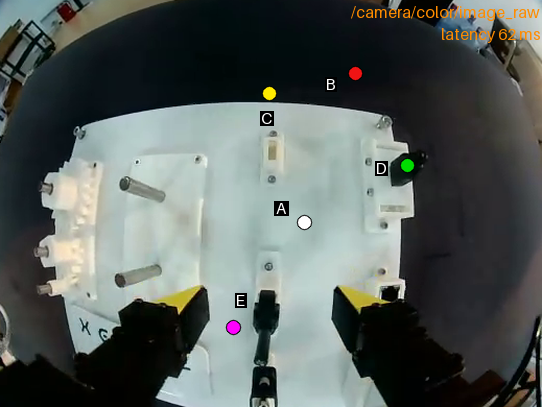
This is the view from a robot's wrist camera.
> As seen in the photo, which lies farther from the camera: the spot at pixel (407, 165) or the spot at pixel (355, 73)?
spot at pixel (355, 73)
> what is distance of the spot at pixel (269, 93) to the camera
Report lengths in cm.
15.9
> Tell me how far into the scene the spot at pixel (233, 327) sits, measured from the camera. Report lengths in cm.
13.1
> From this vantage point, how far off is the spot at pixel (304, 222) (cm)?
14.0
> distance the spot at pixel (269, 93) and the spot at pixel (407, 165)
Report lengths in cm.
11.5
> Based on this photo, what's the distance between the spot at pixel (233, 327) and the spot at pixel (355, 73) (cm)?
22.6
